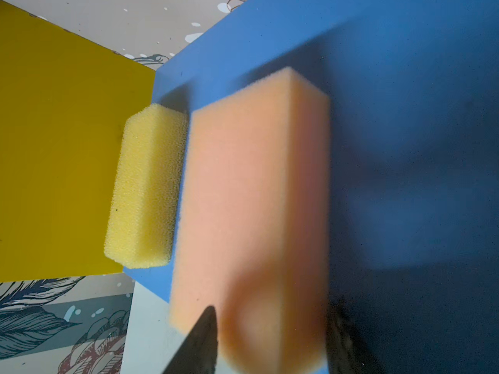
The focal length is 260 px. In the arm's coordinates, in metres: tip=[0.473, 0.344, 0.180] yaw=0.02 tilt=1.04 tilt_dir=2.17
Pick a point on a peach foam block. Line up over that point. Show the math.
Peach foam block: at (252, 231)
Going straight down, the gripper lands at: (270, 318)
Gap right in the picture: about 0.003 m
Gap up in the picture: about 0.027 m
Picture right, in the arm's axes = (cos(yaw), sin(yaw)) = (cos(0.02), sin(0.02)) = (1.000, 0.020)
Picture up, in the arm's axes = (-sin(yaw), cos(yaw)) = (-0.020, 1.000)
Move = gap right * picture right + gap up * picture up = 0.003 * (1.000, 0.020) + 0.027 * (-0.020, 1.000) = (0.002, 0.027) m
Goal = tip + move = (0.473, 0.344) + (0.002, 0.027) = (0.475, 0.371) m
Distance to move = sqrt(0.002^2 + 0.027^2) = 0.027 m
Lined up before the move (within 0.02 m)? 0.027 >= 0.02, so no
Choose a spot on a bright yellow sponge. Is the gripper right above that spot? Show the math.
Bright yellow sponge: at (139, 239)
Going straight down, the gripper lands at: (270, 318)
Gap right in the picture: about -0.118 m
Gap up in the picture: about 0.033 m
Picture right, in the arm's axes = (cos(yaw), sin(yaw)) = (cos(0.02), sin(0.02)) = (1.000, 0.020)
Picture up, in the arm's axes = (-sin(yaw), cos(yaw)) = (-0.020, 1.000)
Move = gap right * picture right + gap up * picture up = -0.118 * (1.000, 0.020) + 0.033 * (-0.020, 1.000) = (-0.119, 0.031) m
Goal = tip + move = (0.473, 0.344) + (-0.119, 0.031) = (0.354, 0.375) m
Distance to move = sqrt((-0.119)^2 + 0.031^2) = 0.123 m
Lined up (within 0.02 m)? 0.123 >= 0.02, so no
